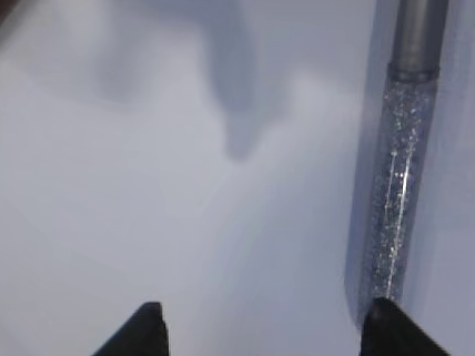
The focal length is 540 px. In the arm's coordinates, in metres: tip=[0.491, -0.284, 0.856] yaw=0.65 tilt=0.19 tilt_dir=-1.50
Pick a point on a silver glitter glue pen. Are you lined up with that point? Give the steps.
Silver glitter glue pen: at (410, 98)
Where the gripper would land: (279, 173)
Offset right in the picture ~ 0.036 m
Offset up in the picture ~ 0.031 m
Picture right, in the arm's axes = (cos(yaw), sin(yaw)) = (cos(0.65), sin(0.65)) = (0.796, 0.605)
Picture up, in the arm's axes = (-sin(yaw), cos(yaw)) = (-0.605, 0.796)
Move = offset right * picture right + offset up * picture up = 0.036 * (0.796, 0.605) + 0.031 * (-0.605, 0.796) = (0.010, 0.046) m
New position = tip + move = (0.491, -0.284) + (0.010, 0.046) = (0.501, -0.238) m
Length of the move = sqrt(0.010**2 + 0.046**2) = 0.047 m
Lined up (within 0.02 m)? 0.047 >= 0.02, so no
